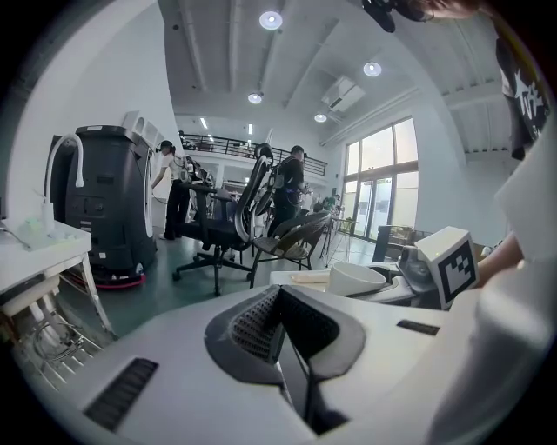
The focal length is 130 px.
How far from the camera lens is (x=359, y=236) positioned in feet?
14.837

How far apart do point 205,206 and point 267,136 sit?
5987 mm

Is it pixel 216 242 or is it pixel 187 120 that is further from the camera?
pixel 187 120

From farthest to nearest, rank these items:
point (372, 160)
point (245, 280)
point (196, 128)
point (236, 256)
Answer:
point (196, 128), point (372, 160), point (236, 256), point (245, 280)

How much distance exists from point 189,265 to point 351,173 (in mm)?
6189

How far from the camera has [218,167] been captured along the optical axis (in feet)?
16.324

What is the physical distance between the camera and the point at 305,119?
17.061 ft

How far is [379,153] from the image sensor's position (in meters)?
3.705

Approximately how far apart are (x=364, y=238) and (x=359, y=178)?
7.830 feet

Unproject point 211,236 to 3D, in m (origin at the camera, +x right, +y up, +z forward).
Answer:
(-0.424, -0.103, 0.803)

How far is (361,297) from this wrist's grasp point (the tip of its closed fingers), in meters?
0.094

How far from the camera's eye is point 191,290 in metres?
0.759

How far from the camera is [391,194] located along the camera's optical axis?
3346 mm

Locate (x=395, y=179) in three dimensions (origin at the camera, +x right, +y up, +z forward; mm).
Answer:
(3716, 1312, 3205)

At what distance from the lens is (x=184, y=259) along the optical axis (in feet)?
3.791

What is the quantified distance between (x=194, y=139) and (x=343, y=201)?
23.640 feet

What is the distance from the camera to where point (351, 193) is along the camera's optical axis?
198.81 inches

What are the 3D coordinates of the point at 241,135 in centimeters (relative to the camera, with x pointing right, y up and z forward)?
(-160.9, 391.0, 524.3)

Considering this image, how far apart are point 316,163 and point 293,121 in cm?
229.8

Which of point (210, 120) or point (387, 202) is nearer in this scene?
point (387, 202)

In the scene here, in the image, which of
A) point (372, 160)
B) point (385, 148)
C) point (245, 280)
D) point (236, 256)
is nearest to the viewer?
point (245, 280)

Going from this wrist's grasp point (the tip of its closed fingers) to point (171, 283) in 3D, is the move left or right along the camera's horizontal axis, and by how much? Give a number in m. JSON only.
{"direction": "left", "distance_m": 0.778}

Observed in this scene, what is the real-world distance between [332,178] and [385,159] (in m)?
2.583

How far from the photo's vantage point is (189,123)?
4.557 m

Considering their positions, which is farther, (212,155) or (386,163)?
(212,155)

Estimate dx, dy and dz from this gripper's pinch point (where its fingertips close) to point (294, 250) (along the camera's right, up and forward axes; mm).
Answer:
(111, -148, 766)

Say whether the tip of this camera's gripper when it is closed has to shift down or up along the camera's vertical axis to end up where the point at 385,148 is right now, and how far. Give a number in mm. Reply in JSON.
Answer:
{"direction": "up", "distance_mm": 2594}
